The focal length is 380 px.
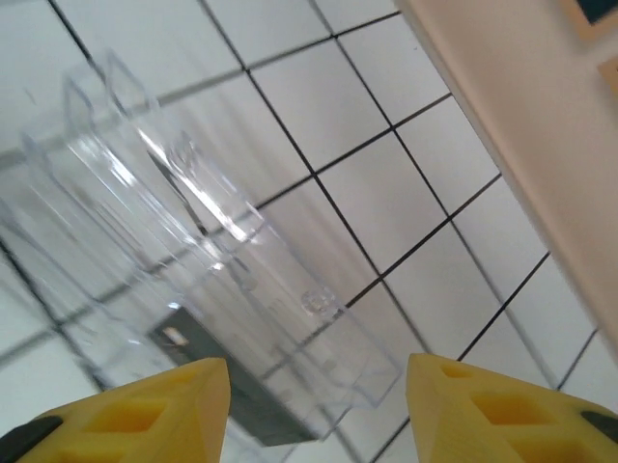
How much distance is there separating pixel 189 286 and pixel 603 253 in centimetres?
42.3

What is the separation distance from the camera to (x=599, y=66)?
330 millimetres

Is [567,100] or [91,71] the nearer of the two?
[91,71]

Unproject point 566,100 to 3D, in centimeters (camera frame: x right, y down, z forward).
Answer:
(24.5, -12.9, 36.0)

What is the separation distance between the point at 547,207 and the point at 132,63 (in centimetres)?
42.4

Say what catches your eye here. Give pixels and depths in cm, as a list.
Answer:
- tray (193, 250): 25.4 cm

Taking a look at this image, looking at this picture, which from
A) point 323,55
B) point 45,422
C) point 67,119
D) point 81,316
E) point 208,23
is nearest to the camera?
point 45,422

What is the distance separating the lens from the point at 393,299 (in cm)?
31.1

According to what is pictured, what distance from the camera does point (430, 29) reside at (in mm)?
406

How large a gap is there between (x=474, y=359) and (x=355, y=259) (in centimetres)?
14.2

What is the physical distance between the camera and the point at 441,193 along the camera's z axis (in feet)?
1.18

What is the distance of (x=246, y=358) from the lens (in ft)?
0.83

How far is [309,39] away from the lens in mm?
335

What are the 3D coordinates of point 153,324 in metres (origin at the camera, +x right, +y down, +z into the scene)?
(-0.096, 0.055, 0.234)

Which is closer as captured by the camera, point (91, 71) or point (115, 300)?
point (115, 300)

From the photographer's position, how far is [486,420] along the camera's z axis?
0.06 meters

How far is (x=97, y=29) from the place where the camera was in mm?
260

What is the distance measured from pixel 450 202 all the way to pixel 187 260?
0.807 ft
